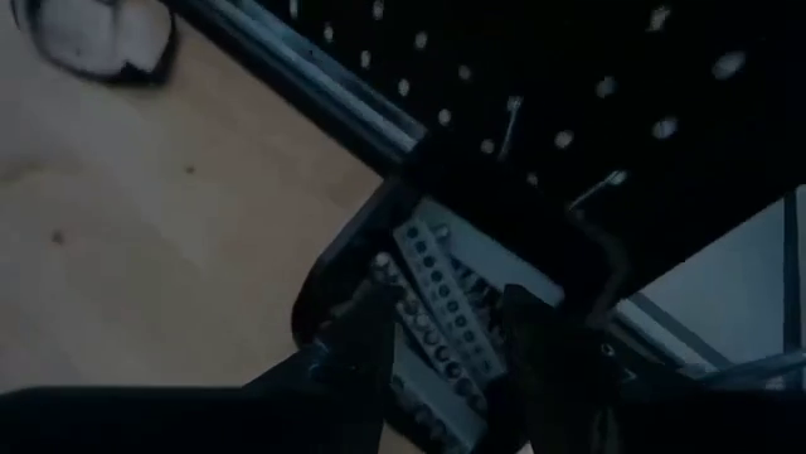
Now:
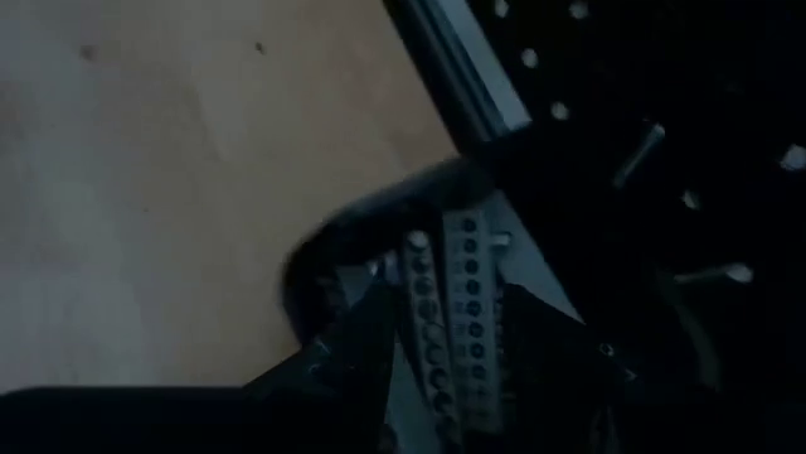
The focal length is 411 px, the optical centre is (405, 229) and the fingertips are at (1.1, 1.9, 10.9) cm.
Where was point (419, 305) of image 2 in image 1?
[403, 307]
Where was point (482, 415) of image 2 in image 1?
[486, 365]
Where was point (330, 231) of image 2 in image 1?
[311, 281]
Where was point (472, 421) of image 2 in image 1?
[481, 373]
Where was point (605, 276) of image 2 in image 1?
[524, 223]
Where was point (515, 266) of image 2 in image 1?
[460, 246]
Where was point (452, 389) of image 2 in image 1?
[457, 356]
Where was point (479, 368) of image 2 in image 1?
[467, 333]
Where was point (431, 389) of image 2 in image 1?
[439, 363]
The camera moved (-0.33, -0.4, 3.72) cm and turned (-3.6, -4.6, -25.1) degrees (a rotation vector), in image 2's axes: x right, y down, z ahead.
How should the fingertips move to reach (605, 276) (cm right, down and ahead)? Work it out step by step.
Same point in image 1: (524, 223)
Lens distortion: small
Without the rotation = (524, 223) rotated by (3.6, 4.6, 25.1) degrees = (556, 257)
Disparity in x = 556 - 605 = -49 px
Pixels from centre = 556 - 405 = 151 px
Depth = (focal length * move right - pixels from centre * move ahead) / disparity = (411 * (-0.33) - 151 * 3.72) / (-49) = (-135.63 - 561.72) / (-49) = -697.35 / (-49) = 14.2 cm
Right of the camera = (x - centre x) * depth / focal length = (605 - 405) * 14.2 / 411 = 6.9 cm
Down from the camera = (y - centre y) * depth / focal length = (276 - 229) * 14.2 / 411 = 1.6 cm
From the fingertips = (right, down, depth) - fingertips = (6.9, 1.6, 14.2) - (1.1, 1.9, 10.9) = (5.8, -0.3, 3.3) cm
Is that point where the fingertips would close? no
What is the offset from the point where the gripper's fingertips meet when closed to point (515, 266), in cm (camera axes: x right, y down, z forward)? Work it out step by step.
Same point in image 1: (460, 246)
Lens distortion: small
Without the rotation = (460, 246) rotated by (3.6, 4.6, 25.1) degrees = (486, 250)
Disparity in x = 486 - 515 = -29 px
Pixels from centre = 486 - 405 = 81 px
Depth = (focal length * move right - pixels from centre * move ahead) / disparity = (411 * (-0.33) - 81 * 3.72) / (-29) = (-135.63 - 301.32) / (-29) = -436.95 / (-29) = 15.1 cm
Right of the camera = (x - centre x) * depth / focal length = (515 - 405) * 15.1 / 411 = 4.0 cm
Down from the camera = (y - centre y) * depth / focal length = (266 - 229) * 15.1 / 411 = 1.4 cm
From the fingertips = (right, down, depth) - fingertips = (4.0, 1.4, 15.1) - (1.1, 1.9, 10.9) = (2.9, -0.5, 4.2) cm
Is that point where the fingertips would close? no
